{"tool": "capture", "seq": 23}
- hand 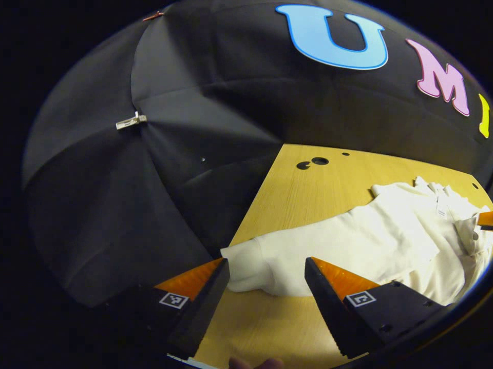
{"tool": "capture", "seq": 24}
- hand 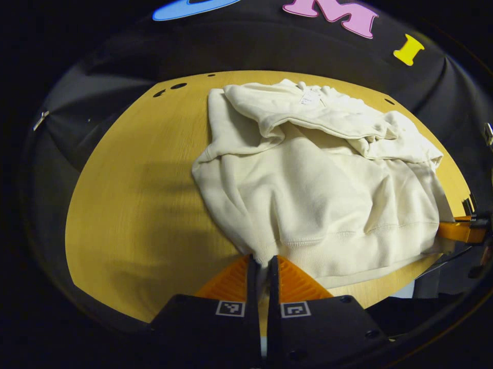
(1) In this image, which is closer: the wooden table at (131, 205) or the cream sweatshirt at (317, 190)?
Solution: The cream sweatshirt
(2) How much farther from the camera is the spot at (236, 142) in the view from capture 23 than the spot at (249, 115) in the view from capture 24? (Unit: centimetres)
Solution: 36.9 cm
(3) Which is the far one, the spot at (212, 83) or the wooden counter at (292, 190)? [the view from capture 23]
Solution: The spot at (212, 83)
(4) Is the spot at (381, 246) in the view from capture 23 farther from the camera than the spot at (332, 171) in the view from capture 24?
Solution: Yes
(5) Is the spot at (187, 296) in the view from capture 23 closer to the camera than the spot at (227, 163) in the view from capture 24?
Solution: Yes
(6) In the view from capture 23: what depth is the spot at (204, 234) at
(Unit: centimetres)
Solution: 57.7 cm
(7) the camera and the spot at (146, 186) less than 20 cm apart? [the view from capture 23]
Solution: No
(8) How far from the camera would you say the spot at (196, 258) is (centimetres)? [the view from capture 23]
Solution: 53.2 cm
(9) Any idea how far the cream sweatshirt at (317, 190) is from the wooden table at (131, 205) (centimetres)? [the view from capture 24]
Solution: 22.1 cm
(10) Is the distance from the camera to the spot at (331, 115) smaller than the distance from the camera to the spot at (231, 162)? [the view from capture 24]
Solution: No
